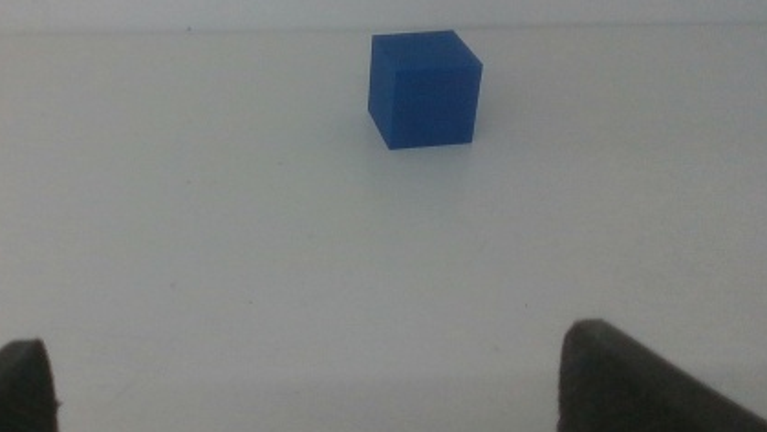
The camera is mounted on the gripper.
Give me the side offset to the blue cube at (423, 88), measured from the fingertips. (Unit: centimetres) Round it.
I'd say 7 centimetres right.
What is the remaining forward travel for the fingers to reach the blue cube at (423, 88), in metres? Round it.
The blue cube at (423, 88): 0.35 metres.
